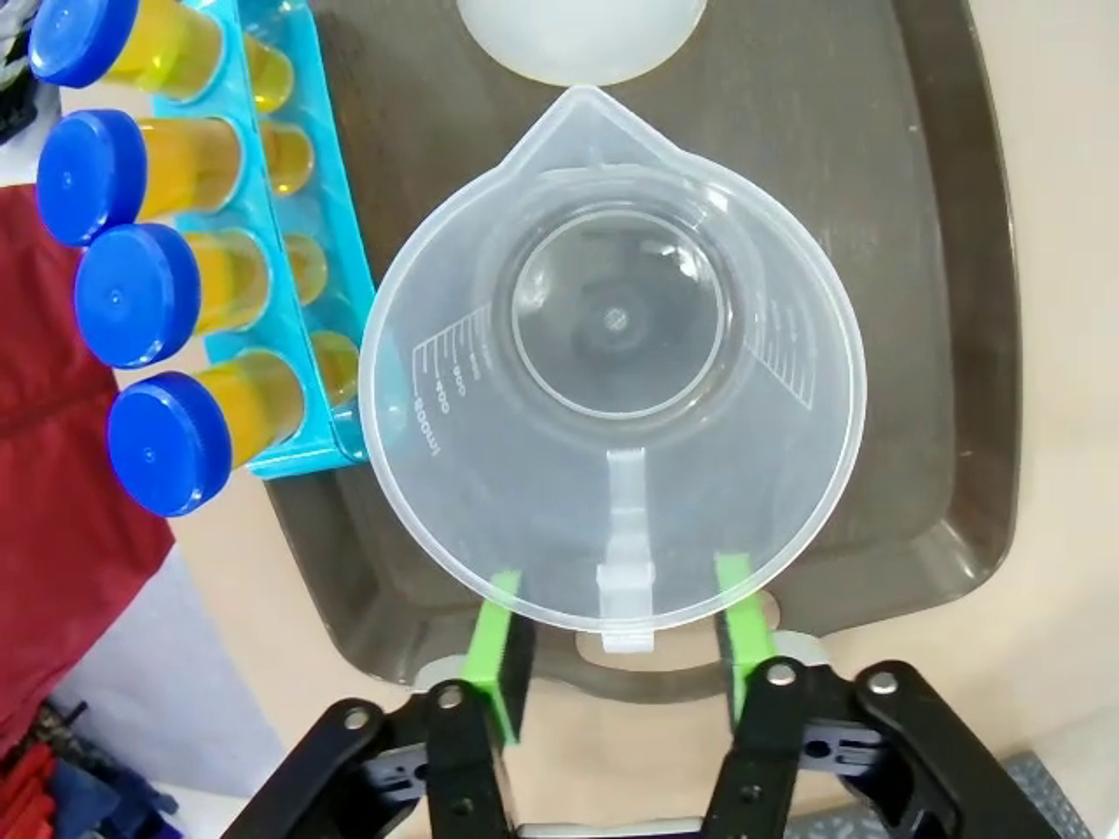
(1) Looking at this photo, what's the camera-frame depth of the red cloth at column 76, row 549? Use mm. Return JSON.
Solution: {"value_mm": 316}
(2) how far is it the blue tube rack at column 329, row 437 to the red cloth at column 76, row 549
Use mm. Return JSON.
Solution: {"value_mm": 282}
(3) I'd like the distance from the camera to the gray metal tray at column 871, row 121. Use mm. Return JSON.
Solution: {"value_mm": 189}
